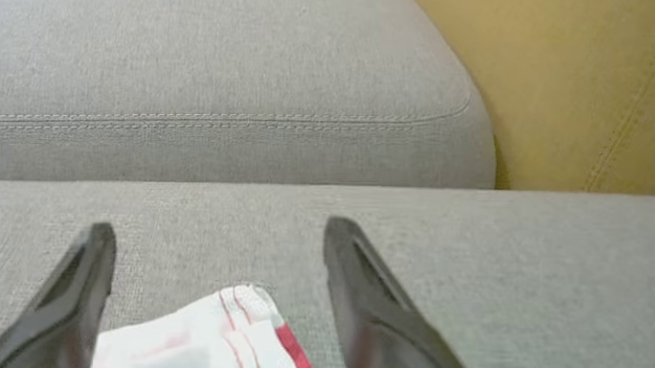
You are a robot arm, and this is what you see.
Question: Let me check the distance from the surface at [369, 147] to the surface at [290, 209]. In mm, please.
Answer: 167 millimetres

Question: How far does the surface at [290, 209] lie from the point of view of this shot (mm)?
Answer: 242 millimetres

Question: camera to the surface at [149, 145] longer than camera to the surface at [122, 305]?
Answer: yes

